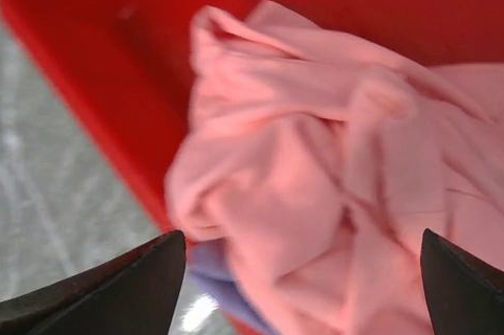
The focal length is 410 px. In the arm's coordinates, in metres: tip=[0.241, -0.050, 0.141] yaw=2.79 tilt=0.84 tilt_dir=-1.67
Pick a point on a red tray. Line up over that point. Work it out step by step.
Red tray: at (101, 13)
Where the gripper would land: (325, 228)
Gap right in the image ≈ -0.181 m
Gap up in the image ≈ 0.134 m
Image right, in the arm's axes = (cos(yaw), sin(yaw)) = (cos(2.79), sin(2.79)) = (-0.939, 0.344)
Image up, in the arm's axes = (-sin(yaw), cos(yaw)) = (-0.344, -0.939)
Move = gap right × image right + gap up × image up = -0.181 × (-0.939, 0.344) + 0.134 × (-0.344, -0.939) = (0.124, -0.188) m
New position = tip + move = (0.241, -0.050) + (0.124, -0.188) = (0.365, -0.238) m
Distance to move = √(0.124² + (-0.188)²) = 0.225 m
Lined up before the move (within 0.02 m)? 0.225 ≥ 0.02, so no
